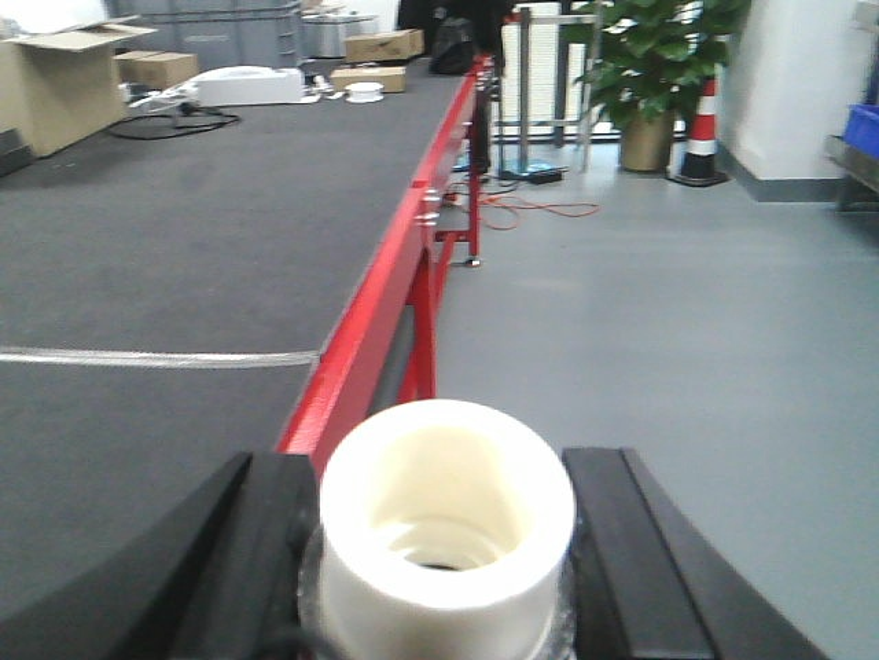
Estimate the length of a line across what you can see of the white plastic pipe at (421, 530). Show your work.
Physical size: about 3.4 cm
Opposite edges: (323, 530), (572, 530)
Apparent size = 572 - 323 = 249 px
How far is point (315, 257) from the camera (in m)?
1.012
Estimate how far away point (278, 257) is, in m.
1.022
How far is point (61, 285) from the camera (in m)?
0.960
